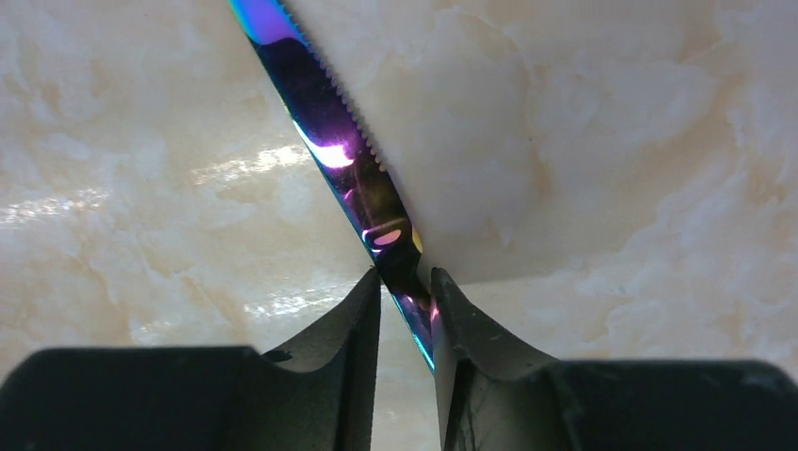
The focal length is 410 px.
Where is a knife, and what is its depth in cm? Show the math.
Position in the image: (327, 124)
Opposite edges: (330, 187), (379, 160)
Span in pixels = √((379 - 330)² + (187 - 160)²) = 56 px
True span ≈ 1.9 cm
Distance from the camera = focal length × true span / span in pixels = 410 × 1.9 / 56 = 13.9 cm
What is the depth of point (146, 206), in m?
0.146
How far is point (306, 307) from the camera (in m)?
0.158
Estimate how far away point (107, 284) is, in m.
0.160
